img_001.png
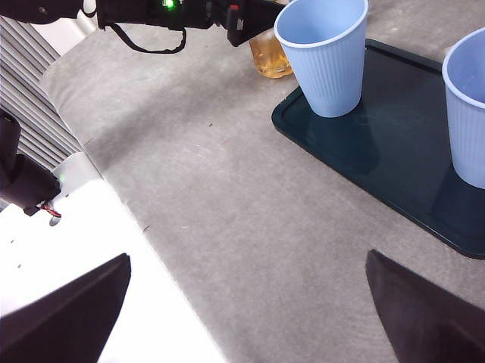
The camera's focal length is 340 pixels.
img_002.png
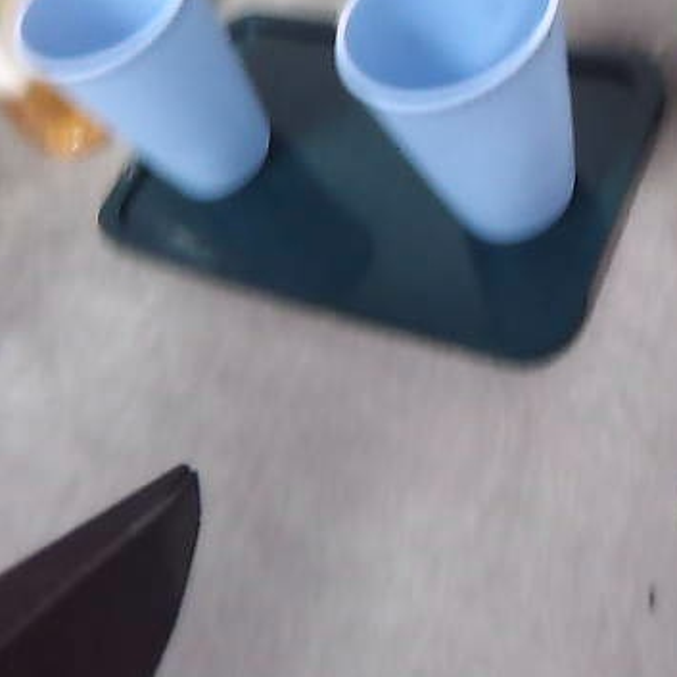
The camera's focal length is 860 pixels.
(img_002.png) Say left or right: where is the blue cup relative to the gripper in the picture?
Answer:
left
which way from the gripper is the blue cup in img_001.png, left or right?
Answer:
right
